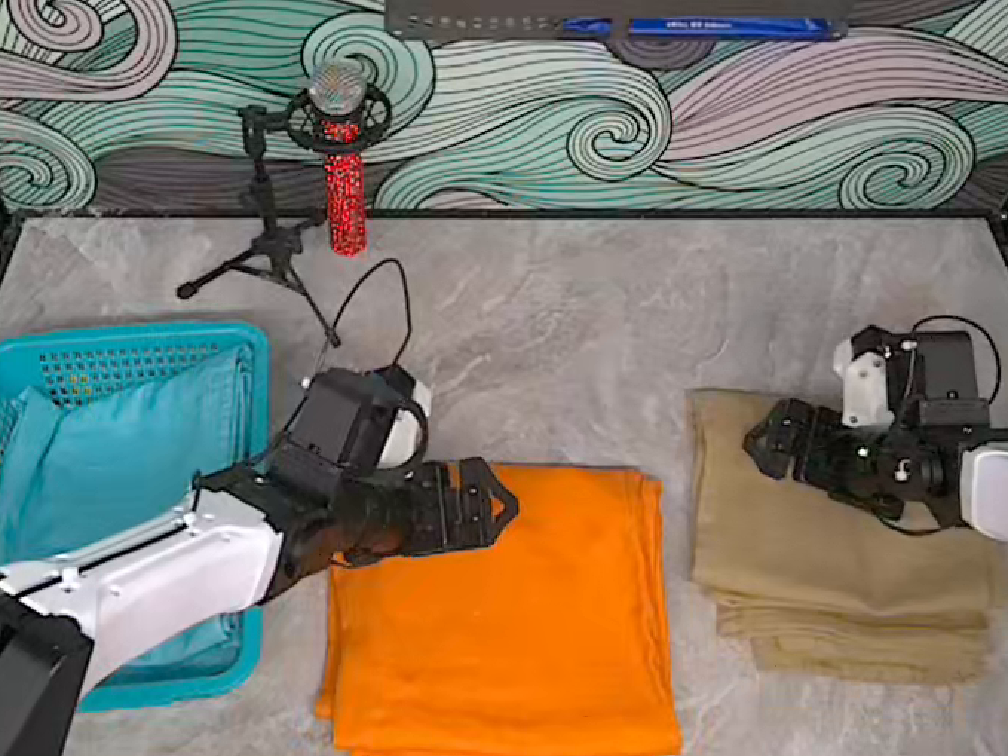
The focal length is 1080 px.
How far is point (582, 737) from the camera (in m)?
0.825
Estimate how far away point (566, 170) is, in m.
1.232
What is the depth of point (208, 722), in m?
0.869
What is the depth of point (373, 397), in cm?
72.4
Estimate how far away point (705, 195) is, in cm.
125.6
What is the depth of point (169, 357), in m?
1.020
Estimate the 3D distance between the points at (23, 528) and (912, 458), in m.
0.716
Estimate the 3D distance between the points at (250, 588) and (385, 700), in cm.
27.3
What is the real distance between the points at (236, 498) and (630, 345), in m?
0.567
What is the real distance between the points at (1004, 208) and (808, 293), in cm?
29.3
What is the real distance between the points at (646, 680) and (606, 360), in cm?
35.2
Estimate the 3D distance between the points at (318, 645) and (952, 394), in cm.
54.0
